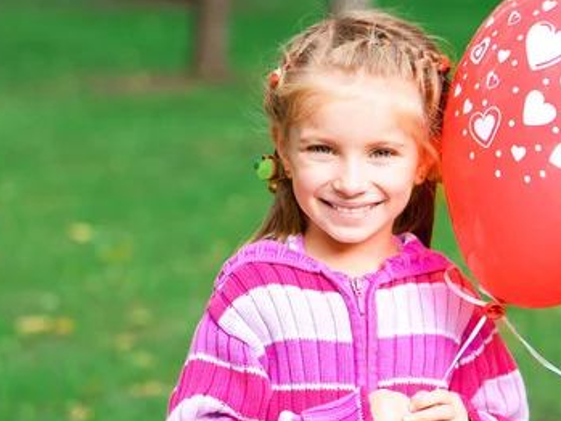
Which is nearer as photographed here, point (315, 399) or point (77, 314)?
point (315, 399)

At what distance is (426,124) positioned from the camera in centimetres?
288

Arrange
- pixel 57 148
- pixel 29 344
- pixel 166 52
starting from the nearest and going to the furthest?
pixel 29 344
pixel 57 148
pixel 166 52

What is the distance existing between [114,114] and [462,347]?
37.7ft

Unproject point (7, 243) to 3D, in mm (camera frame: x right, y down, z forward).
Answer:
(-1623, 196, 9233)

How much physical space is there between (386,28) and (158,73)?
558 inches

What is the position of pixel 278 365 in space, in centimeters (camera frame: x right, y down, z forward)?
(0, 29, 284)

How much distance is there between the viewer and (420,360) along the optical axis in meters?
2.86

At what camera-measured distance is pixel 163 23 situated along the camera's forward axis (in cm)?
2188

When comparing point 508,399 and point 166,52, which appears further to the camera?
point 166,52

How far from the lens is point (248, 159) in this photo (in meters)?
12.2

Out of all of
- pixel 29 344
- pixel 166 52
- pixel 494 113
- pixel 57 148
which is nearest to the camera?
pixel 494 113

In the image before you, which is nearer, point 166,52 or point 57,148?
point 57,148

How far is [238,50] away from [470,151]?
54.3 ft

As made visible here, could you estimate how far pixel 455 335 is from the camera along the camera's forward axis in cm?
292

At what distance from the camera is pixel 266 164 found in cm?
295

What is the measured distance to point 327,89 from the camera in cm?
280

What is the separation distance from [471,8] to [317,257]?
2078 centimetres

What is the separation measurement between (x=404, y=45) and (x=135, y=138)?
1011cm

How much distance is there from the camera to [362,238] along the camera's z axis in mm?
2835

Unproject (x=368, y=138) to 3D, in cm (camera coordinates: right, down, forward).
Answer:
(16, -13, 279)

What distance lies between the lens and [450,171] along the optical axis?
9.43ft

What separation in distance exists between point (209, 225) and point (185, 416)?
6908 millimetres
